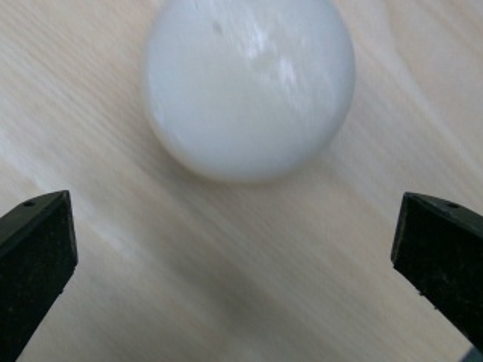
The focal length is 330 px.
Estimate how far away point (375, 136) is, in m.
0.132
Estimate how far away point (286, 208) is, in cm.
13.1
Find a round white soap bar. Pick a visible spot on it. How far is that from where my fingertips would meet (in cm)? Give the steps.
Where the fingertips would meet: at (230, 199), depth: about 11.2 cm
Round white soap bar: at (248, 71), depth: about 9.0 cm
Forward = object depth - fingertip depth = 9.0 - 11.2 = -2.2 cm
Right of the fingertips: about 0.3 cm
Down from the fingertips: about -3.7 cm
Straight-line distance = sqrt(forward^2 + right^2 + down^2) = sqrt((-2.2)^2 + 0.3^2 + (-3.7)^2) = 4.3 cm
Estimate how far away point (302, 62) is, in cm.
9.2
